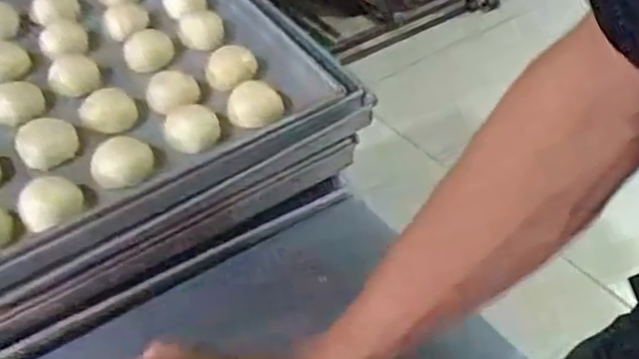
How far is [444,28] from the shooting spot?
241.8 cm

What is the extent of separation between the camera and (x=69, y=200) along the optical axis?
529mm

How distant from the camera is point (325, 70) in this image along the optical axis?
0.649 m

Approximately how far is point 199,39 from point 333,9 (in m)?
1.904

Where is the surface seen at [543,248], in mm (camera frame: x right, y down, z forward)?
(126, 39, 367)

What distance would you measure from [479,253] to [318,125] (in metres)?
0.269

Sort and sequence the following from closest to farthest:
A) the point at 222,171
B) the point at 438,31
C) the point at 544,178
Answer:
the point at 544,178 < the point at 222,171 < the point at 438,31

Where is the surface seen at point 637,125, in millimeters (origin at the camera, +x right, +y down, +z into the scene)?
(155, -26, 319)

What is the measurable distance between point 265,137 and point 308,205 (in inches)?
3.08

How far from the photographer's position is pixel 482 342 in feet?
1.672

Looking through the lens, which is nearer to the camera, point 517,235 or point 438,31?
point 517,235

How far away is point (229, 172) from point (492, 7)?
2.178 m

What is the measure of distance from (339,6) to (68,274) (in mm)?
2143

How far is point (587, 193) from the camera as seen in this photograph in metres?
0.344

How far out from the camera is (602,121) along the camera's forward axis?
1.042ft

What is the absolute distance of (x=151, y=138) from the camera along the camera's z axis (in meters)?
0.603

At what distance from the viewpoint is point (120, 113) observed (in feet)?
2.024

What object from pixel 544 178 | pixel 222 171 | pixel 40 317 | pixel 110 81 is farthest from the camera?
pixel 110 81

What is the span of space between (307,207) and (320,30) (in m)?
1.918

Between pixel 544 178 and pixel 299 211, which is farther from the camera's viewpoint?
pixel 299 211

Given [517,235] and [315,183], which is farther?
[315,183]

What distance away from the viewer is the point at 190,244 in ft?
1.872

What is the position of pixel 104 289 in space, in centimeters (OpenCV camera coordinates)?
(-17.7, 9.0, 53.7)
